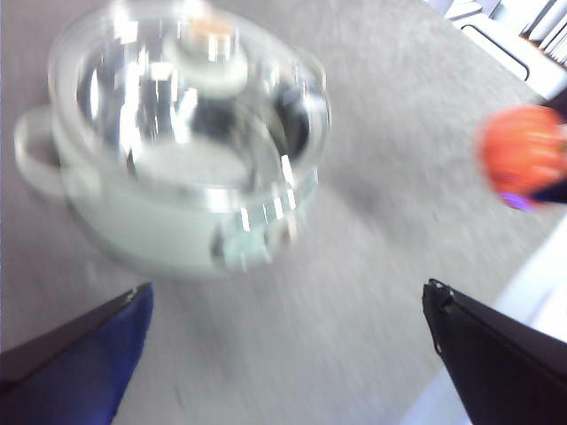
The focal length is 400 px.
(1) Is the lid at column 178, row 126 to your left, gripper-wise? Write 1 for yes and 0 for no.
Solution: 1
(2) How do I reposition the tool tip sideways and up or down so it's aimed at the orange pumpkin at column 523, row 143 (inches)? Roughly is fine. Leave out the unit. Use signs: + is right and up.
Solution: 6, 1
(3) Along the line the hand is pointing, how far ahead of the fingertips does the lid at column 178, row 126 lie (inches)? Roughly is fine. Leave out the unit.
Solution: 15
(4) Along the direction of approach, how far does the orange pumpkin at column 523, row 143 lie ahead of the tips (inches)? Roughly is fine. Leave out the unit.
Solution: 6
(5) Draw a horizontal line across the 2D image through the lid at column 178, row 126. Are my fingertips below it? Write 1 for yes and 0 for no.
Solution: 1
